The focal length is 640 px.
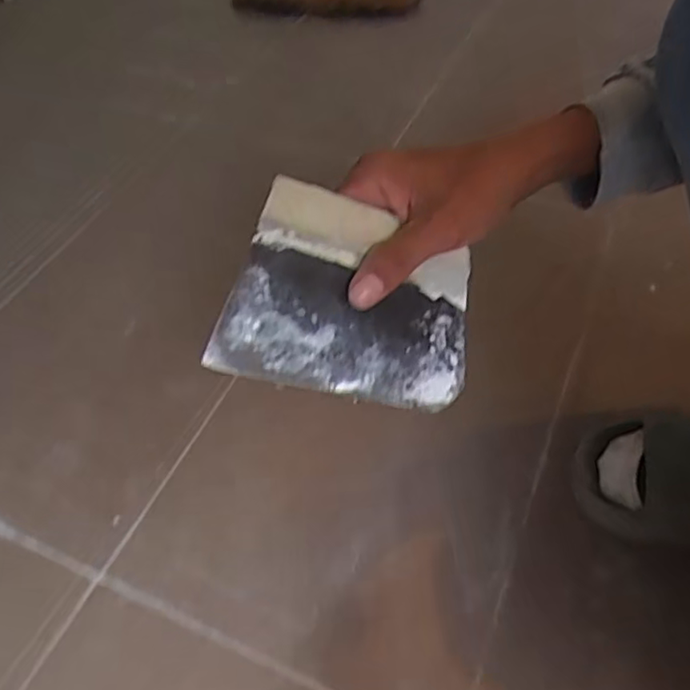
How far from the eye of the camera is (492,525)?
0.530 meters

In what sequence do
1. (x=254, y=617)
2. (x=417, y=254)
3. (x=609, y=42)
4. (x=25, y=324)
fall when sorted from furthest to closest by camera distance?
(x=609, y=42), (x=25, y=324), (x=254, y=617), (x=417, y=254)

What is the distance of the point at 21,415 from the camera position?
0.628 m

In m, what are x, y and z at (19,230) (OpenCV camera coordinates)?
(-0.425, -0.149, 0.837)

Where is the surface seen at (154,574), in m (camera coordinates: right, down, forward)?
(-0.154, 0.185, 0.518)

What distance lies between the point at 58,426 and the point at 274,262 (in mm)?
411

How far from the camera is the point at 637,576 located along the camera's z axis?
19.87 inches

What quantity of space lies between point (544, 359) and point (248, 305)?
45.8 centimetres

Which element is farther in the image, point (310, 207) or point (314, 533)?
point (314, 533)

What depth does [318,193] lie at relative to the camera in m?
0.323

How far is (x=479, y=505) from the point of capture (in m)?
0.536

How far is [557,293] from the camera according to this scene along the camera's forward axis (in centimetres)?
68.4

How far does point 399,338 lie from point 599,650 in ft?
1.027

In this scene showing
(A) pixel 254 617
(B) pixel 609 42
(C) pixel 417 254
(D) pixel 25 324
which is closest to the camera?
(C) pixel 417 254

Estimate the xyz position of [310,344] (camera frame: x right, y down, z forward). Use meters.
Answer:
(-0.017, 0.000, 0.322)

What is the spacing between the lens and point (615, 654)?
47.6 centimetres

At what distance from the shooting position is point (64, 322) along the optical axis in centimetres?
67.6

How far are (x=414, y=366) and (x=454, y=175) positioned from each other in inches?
4.00

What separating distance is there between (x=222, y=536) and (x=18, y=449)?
22.5 cm

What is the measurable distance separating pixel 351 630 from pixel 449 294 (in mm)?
284

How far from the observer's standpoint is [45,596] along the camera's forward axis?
0.510 metres

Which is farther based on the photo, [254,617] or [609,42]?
[609,42]
